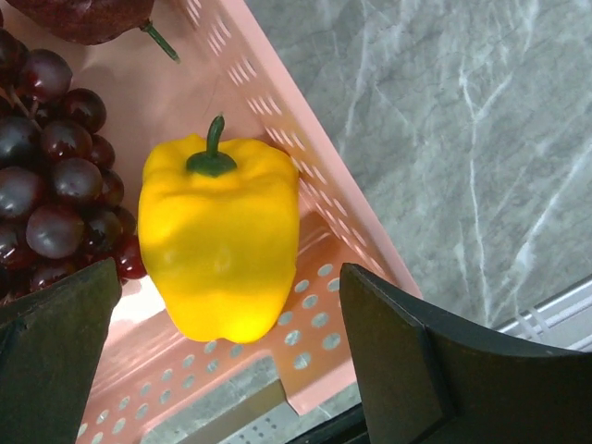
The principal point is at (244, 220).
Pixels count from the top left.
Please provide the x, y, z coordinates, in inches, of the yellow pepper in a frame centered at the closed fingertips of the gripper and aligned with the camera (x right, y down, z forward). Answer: (-0.1, -0.5, 0.2)
